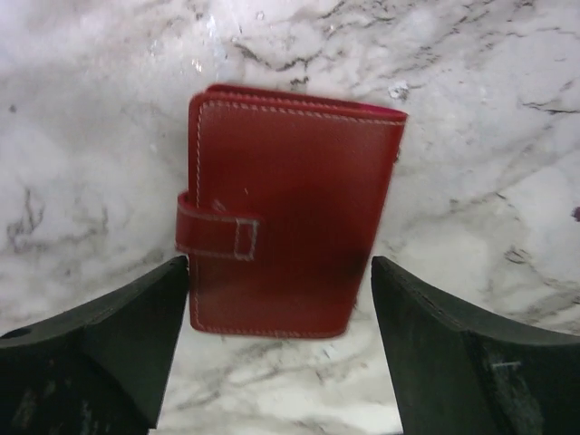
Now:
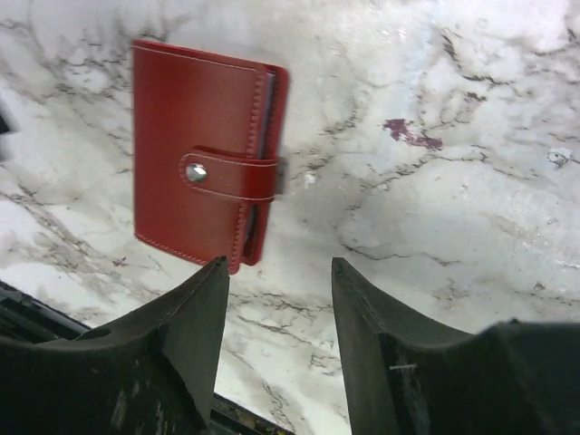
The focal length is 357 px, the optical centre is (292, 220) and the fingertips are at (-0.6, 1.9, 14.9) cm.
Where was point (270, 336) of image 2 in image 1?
[271, 383]
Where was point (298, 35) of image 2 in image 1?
[103, 117]
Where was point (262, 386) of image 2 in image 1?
[294, 425]
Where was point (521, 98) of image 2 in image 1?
[336, 61]
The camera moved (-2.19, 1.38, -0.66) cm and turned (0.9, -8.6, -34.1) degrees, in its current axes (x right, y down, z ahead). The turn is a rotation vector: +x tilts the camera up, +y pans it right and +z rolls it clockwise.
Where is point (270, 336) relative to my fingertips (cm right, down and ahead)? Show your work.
In image 1: (271, 383)
Lens distortion: small
Corrected for the turn = (271, 383) rotated by (-0.9, 8.6, 34.1) degrees = (233, 363)
Shift in x = 233 - 270 = -37 px
Pixels from centre = 233 - 292 = -59 px
Depth = (focal length · move right - pixels from centre · move ahead) / shift = (357 · (-2.19) - (-59) · (-0.66)) / (-37) = (-781.83 - 38.94) / (-37) = -820.77 / (-37) = 22.2 cm
Right of the camera = (x - centre x) · depth / focal length = (270 - 292) · 22.2 / 357 = -1.4 cm
Down from the camera = (y - centre y) · depth / focal length = (336 - 220) · 22.2 / 357 = 7.2 cm
From the fingertips = (right, down, depth) - fingertips = (-1.4, 7.2, 22.2) - (-0.6, 1.9, 14.9) = (-0.8, 5.3, 7.3) cm
Would closing now pinch that exact spot? no
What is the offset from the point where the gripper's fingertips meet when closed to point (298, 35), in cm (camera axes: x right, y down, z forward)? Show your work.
In image 1: (103, 117)
Lens distortion: small
Corrected for the turn = (103, 117) rotated by (-0.9, 8.6, 34.1) degrees = (246, 59)
Shift in x = 246 - 298 = -52 px
Pixels from centre = 246 - 292 = -46 px
Depth = (focal length · move right - pixels from centre · move ahead) / shift = (357 · (-2.19) - (-46) · (-0.66)) / (-52) = (-781.83 - 30.36) / (-52) = -812.19 / (-52) = 15.6 cm
Right of the camera = (x - centre x) · depth / focal length = (298 - 292) · 15.6 / 357 = 0.3 cm
Down from the camera = (y - centre y) · depth / focal length = (35 - 220) · 15.6 / 357 = -8.1 cm
From the fingertips = (right, down, depth) - fingertips = (0.3, -8.1, 15.6) - (-0.6, 1.9, 14.9) = (0.9, -10.0, 0.7) cm
Would closing now pinch that exact spot? no
